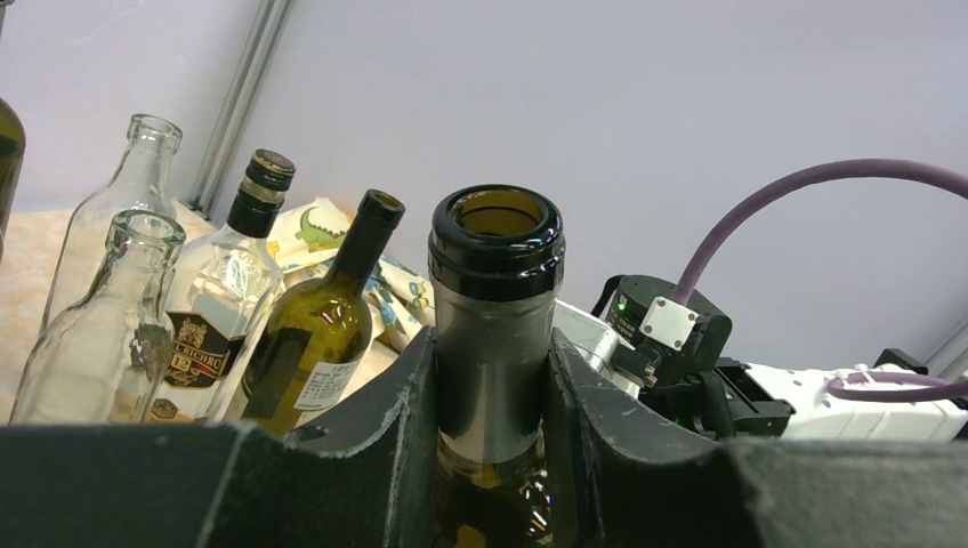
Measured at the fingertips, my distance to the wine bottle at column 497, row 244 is 63mm.
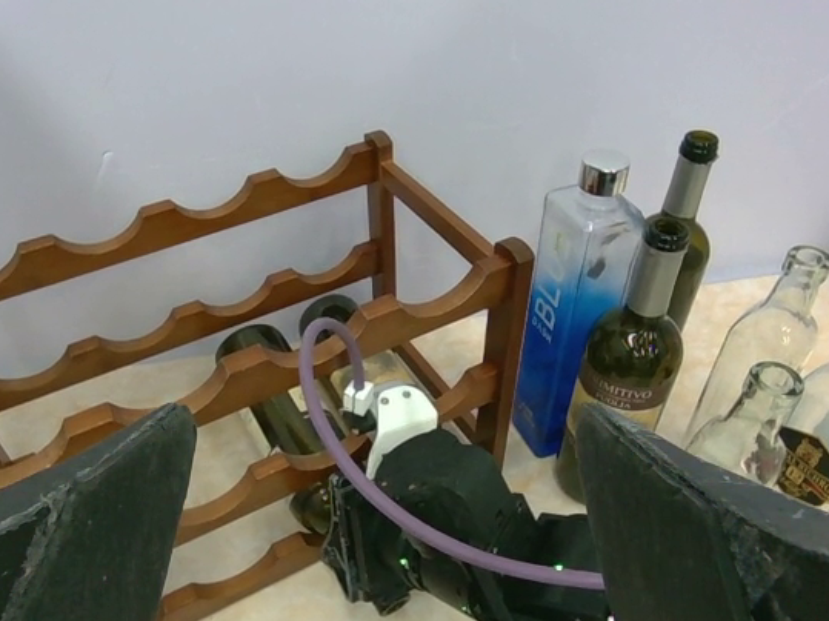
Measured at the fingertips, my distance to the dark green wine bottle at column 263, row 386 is 280mm.
